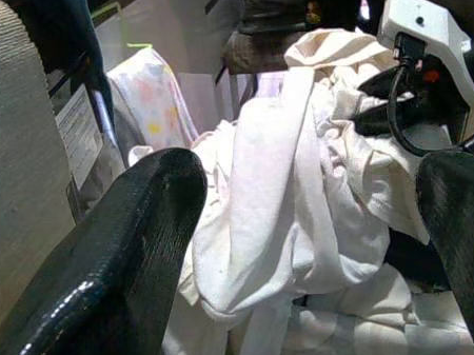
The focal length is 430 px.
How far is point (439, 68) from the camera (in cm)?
32.6
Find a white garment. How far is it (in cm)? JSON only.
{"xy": [307, 193], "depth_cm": 35.5}
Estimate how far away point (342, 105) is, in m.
0.389
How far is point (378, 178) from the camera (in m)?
0.355
